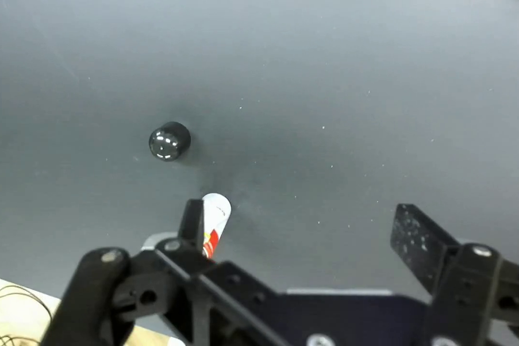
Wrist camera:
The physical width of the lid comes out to 6.4 cm.
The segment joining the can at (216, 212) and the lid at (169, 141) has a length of 12.4 cm.
